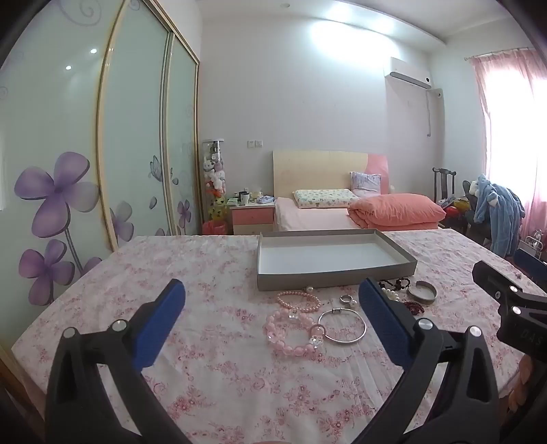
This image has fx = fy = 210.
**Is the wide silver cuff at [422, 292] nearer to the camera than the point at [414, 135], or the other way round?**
the wide silver cuff at [422, 292]

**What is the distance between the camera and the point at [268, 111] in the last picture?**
222.6 cm

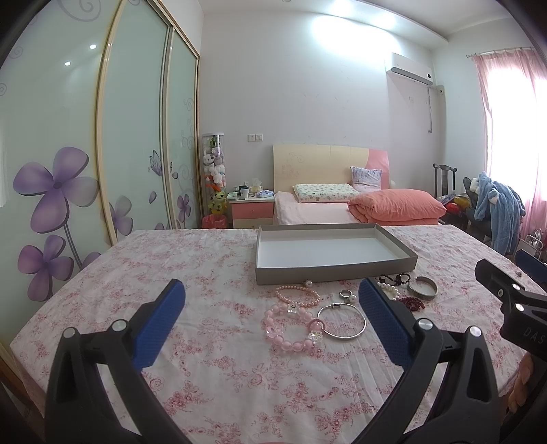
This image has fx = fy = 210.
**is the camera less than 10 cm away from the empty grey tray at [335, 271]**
no

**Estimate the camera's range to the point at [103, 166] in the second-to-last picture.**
72.6 cm

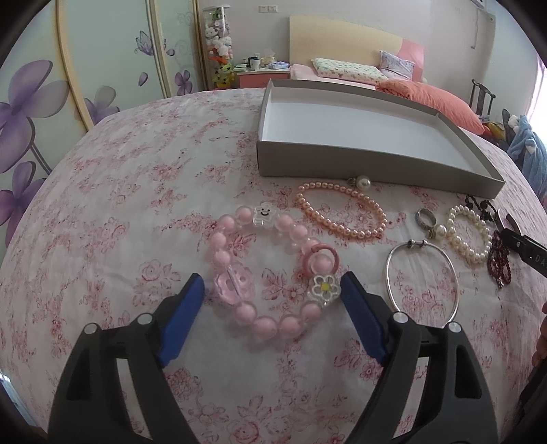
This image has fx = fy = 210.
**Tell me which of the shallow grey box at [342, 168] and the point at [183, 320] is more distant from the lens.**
the shallow grey box at [342, 168]

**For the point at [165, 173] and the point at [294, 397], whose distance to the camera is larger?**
the point at [165, 173]

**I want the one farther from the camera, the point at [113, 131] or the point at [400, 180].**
the point at [113, 131]

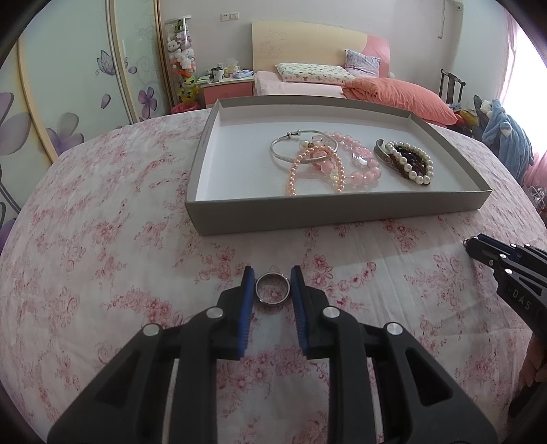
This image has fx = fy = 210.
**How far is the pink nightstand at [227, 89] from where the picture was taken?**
154.6 cm

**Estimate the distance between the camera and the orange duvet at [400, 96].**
87.7 cm

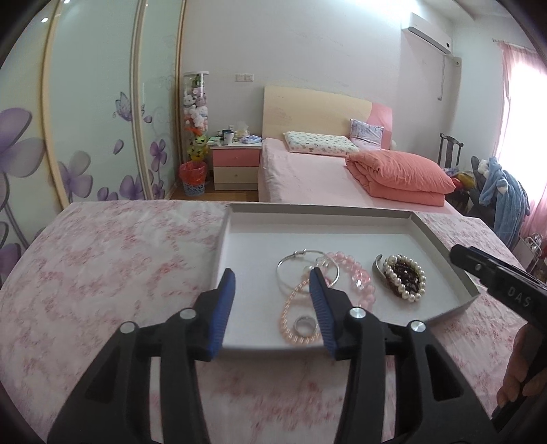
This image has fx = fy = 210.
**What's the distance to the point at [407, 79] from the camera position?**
173.1 cm

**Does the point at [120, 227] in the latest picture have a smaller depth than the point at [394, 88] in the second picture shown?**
yes

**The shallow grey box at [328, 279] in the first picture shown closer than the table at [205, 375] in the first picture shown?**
no

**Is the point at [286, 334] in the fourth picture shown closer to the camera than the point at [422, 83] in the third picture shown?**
yes

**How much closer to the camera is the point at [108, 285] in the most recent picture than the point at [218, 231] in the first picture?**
195.5 cm

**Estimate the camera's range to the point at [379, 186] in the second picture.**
232.8 cm

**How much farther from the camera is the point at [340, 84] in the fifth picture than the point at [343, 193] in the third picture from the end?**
165.0 cm

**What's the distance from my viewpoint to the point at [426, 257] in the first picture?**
42.9 cm

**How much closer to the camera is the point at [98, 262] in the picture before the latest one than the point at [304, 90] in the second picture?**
201.3 cm

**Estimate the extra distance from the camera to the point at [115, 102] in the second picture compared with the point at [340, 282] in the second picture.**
41.4 cm

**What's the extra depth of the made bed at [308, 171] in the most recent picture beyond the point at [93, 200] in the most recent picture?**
60.8 cm

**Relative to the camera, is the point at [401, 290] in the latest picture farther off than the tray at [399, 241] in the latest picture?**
no

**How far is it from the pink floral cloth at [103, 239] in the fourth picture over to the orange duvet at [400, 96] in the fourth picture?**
137.1 cm

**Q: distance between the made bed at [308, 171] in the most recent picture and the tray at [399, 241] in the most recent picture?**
115.4 cm

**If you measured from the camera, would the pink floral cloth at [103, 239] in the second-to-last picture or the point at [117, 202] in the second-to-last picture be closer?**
the pink floral cloth at [103, 239] in the second-to-last picture

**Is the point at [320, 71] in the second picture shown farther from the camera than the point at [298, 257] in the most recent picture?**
yes

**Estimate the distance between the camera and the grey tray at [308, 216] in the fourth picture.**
14.1 cm

